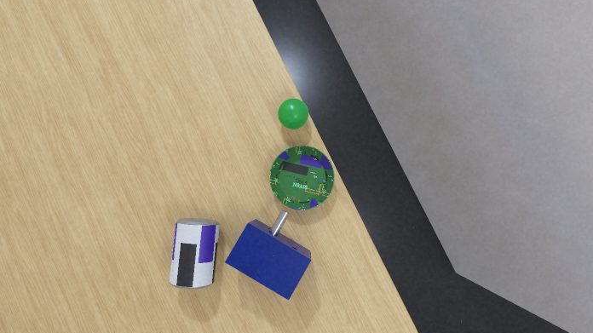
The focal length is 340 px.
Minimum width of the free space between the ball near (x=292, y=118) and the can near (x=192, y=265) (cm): 20.8
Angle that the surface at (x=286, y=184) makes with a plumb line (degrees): 90
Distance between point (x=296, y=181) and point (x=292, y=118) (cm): 12.0
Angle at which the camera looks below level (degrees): 85
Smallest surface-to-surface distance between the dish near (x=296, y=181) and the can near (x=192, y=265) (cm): 10.9
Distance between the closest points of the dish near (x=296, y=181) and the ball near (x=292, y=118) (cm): 3.1
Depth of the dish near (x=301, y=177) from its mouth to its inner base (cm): 2.6
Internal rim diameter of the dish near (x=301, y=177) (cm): 11.4
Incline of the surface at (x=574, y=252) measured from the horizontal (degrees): 90
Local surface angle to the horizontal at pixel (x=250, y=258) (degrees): 0
